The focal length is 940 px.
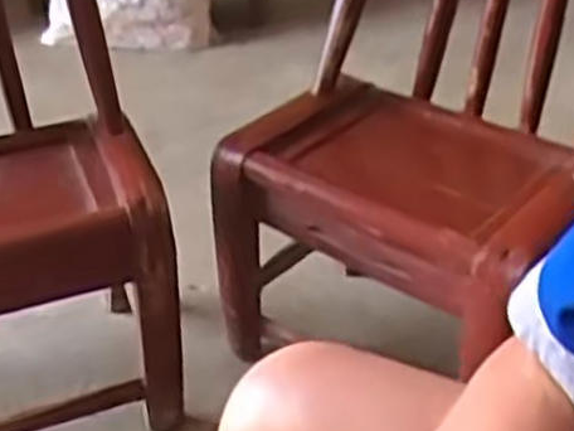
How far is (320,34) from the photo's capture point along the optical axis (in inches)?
90.44

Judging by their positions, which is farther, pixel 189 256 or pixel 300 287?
pixel 189 256

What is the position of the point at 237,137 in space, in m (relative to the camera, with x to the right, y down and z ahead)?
(-0.057, -0.088, 1.062)

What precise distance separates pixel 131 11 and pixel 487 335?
139.5 cm

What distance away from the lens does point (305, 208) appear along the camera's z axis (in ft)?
3.39

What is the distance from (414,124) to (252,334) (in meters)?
0.33

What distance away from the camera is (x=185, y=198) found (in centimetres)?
169.3

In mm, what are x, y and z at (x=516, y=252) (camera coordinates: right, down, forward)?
(210, 33, 891)

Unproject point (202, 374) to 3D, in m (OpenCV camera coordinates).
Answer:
(-0.106, 0.196, 1.180)

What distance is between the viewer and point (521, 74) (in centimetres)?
108.4

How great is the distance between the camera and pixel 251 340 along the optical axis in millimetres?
1185

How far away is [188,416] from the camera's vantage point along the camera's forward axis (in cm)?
113.8

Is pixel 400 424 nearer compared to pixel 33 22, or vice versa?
pixel 400 424

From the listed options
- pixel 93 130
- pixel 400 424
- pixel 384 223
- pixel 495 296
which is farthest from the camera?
pixel 93 130

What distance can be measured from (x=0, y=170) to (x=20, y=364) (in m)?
0.33

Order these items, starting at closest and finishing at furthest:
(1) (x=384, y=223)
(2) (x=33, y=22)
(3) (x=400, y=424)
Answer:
1. (3) (x=400, y=424)
2. (1) (x=384, y=223)
3. (2) (x=33, y=22)

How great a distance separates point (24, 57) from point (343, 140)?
1.38 meters

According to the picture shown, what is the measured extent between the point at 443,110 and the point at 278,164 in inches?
8.74

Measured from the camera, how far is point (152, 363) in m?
1.07

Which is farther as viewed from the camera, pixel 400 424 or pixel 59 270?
pixel 59 270

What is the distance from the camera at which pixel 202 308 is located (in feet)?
4.34

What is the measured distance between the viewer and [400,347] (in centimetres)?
129.6

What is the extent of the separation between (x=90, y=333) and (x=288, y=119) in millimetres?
426
